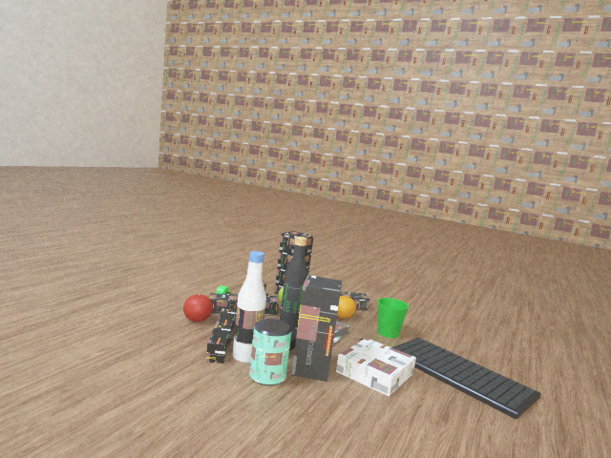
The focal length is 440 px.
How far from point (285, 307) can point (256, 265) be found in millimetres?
256

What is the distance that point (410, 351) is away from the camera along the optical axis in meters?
1.03

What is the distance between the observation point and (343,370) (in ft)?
3.00

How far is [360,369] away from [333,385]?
6.3cm

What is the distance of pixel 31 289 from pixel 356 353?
0.87 meters

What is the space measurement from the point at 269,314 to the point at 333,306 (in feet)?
1.21

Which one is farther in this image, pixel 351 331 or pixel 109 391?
pixel 351 331

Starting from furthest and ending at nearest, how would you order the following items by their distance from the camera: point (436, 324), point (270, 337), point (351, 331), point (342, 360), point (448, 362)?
point (436, 324) > point (351, 331) > point (448, 362) > point (342, 360) > point (270, 337)

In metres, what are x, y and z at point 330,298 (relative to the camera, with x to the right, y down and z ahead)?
(0.049, 0.135, 0.851)

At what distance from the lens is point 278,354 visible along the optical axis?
2.725 feet

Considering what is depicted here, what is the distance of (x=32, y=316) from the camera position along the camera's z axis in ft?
3.31

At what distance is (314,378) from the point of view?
2.904 ft

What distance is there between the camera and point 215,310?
1.15 meters

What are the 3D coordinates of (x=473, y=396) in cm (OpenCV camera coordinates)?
(34.2, 34.2, 89.1)

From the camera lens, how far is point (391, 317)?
43.74 inches

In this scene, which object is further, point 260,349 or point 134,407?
point 260,349

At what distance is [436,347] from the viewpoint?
42.18 inches
